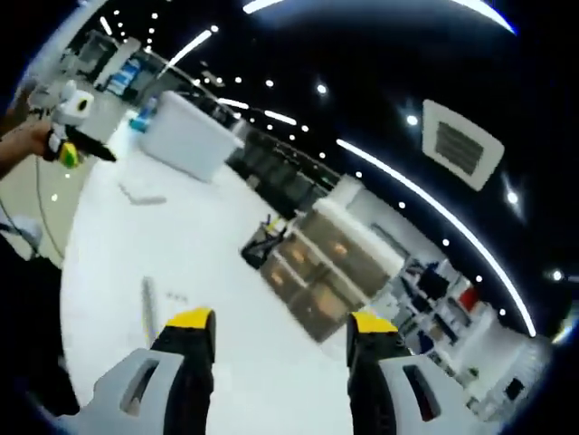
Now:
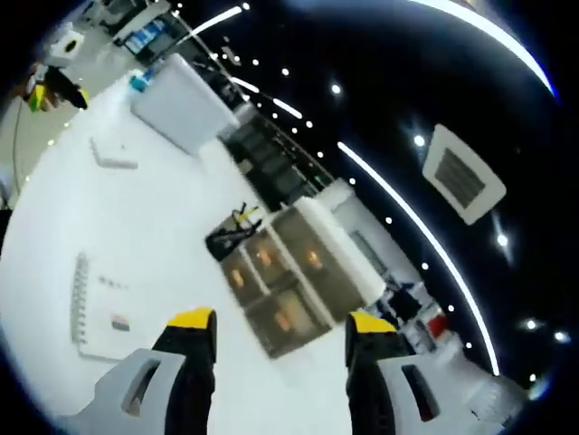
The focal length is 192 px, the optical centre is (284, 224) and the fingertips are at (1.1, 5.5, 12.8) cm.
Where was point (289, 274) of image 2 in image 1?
[321, 266]
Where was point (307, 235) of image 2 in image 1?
[331, 231]
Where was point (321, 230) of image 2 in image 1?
[343, 225]
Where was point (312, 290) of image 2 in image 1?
[343, 276]
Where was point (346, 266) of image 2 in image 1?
[368, 250]
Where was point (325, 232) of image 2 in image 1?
[346, 226]
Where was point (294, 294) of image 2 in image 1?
[325, 284]
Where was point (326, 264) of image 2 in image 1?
[351, 251]
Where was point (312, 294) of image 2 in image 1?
[345, 279]
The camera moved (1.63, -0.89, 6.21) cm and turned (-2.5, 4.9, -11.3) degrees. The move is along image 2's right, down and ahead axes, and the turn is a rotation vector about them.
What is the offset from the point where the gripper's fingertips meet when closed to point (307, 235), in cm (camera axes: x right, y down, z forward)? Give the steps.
In image 1: (331, 231)
Lens distortion: small
With the camera's turn undone = (331, 231) rotated by (2.5, -4.9, 11.3) degrees = (313, 230)
Shift in x = 313 - 307 = 6 px, too small to triangulate
Estimated depth ~ 33.1 cm
Right of the camera = (x - centre x) * depth / focal length = (307 - 284) * 33.1 / 192 = 4.0 cm
Down from the camera = (y - centre y) * depth / focal length = (235 - 224) * 33.1 / 192 = 1.9 cm
From the fingertips = (right, down, depth) - fingertips = (4.0, 1.9, 33.1) - (1.1, 5.5, 12.8) = (2.9, -3.6, 20.3) cm
Between the fingers? no
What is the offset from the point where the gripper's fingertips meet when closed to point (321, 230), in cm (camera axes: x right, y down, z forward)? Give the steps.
In image 1: (343, 225)
Lens distortion: small
With the camera's turn undone = (343, 225) rotated by (2.5, -4.9, 11.3) degrees = (325, 226)
Shift in x = 325 - 321 = 4 px, too small to triangulate
Estimated depth ~ 32.4 cm
Right of the camera = (x - centre x) * depth / focal length = (321 - 284) * 32.4 / 192 = 6.2 cm
Down from the camera = (y - centre y) * depth / focal length = (230 - 224) * 32.4 / 192 = 1.0 cm
From the fingertips = (right, down, depth) - fingertips = (6.2, 1.0, 32.4) - (1.1, 5.5, 12.8) = (5.1, -4.5, 19.6) cm
Between the fingers? no
